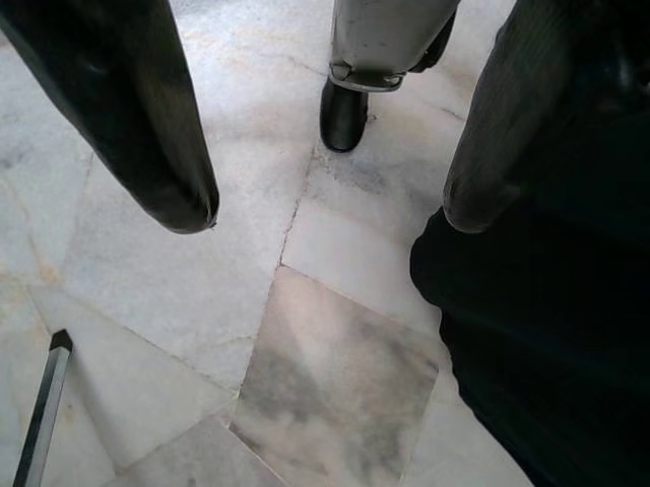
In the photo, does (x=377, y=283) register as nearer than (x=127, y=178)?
No

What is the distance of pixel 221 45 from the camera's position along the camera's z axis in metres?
0.596

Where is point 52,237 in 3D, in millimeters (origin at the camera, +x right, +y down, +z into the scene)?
(-423, -18, 623)

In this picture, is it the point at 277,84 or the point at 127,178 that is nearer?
the point at 127,178

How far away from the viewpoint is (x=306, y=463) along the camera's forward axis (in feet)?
2.226

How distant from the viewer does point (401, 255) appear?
2.118 ft

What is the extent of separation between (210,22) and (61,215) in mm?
371

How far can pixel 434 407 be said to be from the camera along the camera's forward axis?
26.86 inches

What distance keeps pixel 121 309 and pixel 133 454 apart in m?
0.243

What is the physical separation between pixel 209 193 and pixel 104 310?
63.9 centimetres

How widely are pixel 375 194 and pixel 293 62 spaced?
23.4cm

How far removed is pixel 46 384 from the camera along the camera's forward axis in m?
0.571

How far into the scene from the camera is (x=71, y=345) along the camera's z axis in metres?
0.639

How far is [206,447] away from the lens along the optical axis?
0.665 metres

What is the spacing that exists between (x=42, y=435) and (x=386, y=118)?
0.654 m

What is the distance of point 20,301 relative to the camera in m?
0.631

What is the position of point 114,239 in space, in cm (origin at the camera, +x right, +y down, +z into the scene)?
(-32.7, -1.5, 62.6)

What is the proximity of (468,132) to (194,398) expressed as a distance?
67.1 cm

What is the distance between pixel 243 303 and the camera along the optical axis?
644 mm

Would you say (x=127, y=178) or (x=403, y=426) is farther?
(x=403, y=426)

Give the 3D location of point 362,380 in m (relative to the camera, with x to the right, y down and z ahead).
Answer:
(0.062, 0.218, 0.668)
